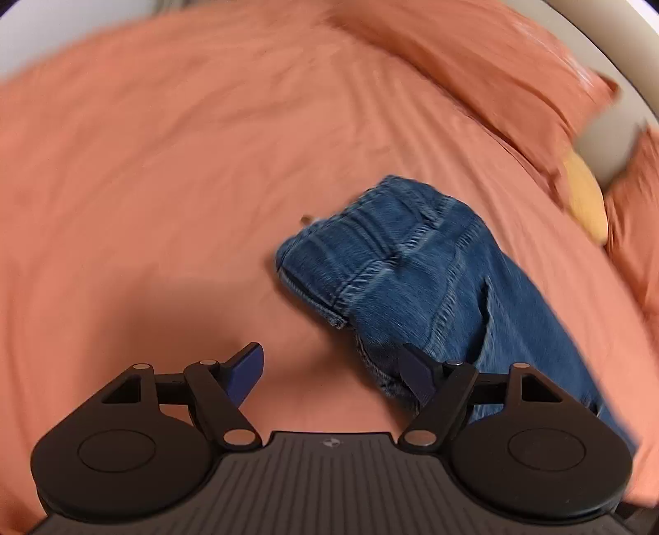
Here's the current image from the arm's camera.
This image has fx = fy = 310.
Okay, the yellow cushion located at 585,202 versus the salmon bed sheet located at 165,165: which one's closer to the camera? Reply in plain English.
Checking the yellow cushion located at 585,202 against the salmon bed sheet located at 165,165, the one with less depth is the salmon bed sheet.
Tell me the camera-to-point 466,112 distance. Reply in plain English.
The depth of point 466,112 is 20.1 inches.
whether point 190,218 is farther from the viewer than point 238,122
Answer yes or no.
no
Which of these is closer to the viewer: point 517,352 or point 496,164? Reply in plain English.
Looking at point 517,352 and point 496,164, what sits nearer the lens is point 517,352.
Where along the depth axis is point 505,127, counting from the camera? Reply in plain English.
The estimated depth of point 505,127 from the camera is 19.7 inches.
